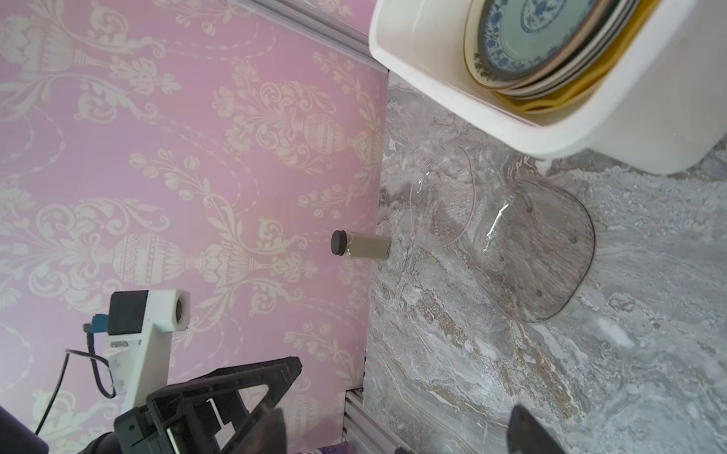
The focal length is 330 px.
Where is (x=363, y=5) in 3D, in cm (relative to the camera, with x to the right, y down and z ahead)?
(0.5, -41.4, 67.4)

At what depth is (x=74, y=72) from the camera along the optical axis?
1.808 ft

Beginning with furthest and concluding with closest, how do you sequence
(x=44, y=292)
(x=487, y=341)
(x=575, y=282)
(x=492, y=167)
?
1. (x=44, y=292)
2. (x=492, y=167)
3. (x=487, y=341)
4. (x=575, y=282)

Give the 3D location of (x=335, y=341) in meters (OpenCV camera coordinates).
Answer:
(-0.057, 0.238, 0.723)

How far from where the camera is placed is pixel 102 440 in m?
0.245

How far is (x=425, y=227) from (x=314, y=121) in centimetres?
34.8

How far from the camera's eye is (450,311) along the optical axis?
1.523 feet

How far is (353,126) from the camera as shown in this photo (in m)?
0.766

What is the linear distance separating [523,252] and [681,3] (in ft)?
0.913

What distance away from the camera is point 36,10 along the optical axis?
0.535m

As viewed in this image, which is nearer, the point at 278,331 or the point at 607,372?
the point at 607,372

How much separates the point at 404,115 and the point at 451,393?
472 millimetres

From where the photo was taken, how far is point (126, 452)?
0.697 feet

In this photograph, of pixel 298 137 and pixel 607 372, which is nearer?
pixel 607 372

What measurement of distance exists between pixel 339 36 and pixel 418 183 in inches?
15.18

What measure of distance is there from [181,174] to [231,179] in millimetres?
78

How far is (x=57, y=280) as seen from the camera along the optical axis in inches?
20.88

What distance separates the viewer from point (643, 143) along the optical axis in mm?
195

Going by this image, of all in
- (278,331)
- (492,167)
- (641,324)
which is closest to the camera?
(641,324)

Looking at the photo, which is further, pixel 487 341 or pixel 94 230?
pixel 94 230

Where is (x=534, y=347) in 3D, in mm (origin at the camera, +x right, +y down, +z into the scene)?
(190, 126, 343)

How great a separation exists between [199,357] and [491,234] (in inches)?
21.15

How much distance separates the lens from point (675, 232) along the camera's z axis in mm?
245
